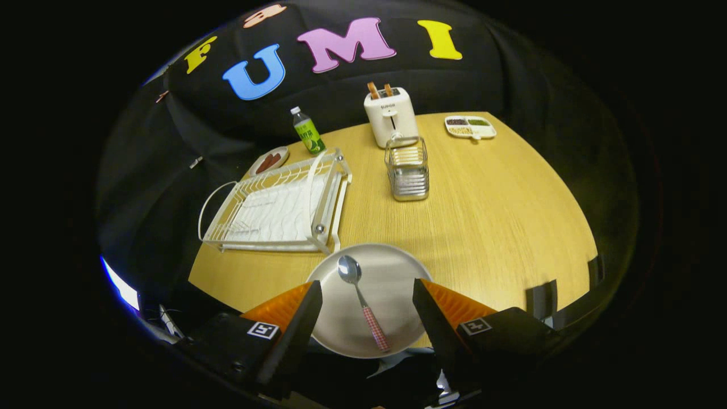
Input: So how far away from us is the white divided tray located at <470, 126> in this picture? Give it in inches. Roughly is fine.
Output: About 18 inches.
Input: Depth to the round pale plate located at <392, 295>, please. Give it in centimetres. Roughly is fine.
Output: The camera is 23 centimetres from the round pale plate located at <392, 295>.
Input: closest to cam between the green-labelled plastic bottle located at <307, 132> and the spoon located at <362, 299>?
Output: The spoon is nearer.
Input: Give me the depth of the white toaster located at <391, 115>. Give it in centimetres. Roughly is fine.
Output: About 38 centimetres from the camera.
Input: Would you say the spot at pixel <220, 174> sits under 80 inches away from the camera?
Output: yes
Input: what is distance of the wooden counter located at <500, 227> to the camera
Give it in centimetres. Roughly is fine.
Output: Depth: 25 centimetres.
